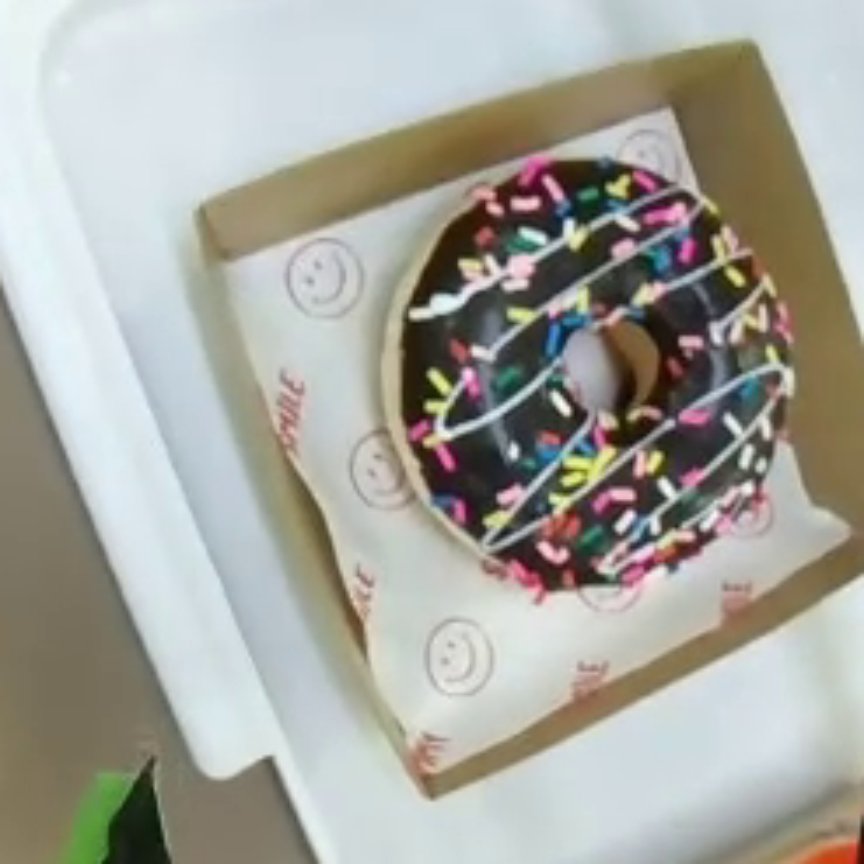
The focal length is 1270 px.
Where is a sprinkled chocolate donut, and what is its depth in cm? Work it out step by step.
Position in the image: (575, 494)
Opposite edges: (445, 228), (732, 515)
Size in the image = √((732 − 445)² + (515 − 228)²) = 406 px
True size ≈ 8.8 cm
Distance from the camera = focal length × true size ÷ size in the image = 1270 × 8.8 ÷ 406 = 27.5 cm
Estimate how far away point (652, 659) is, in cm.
28.5
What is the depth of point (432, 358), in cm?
25.3
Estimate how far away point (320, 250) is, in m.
0.27
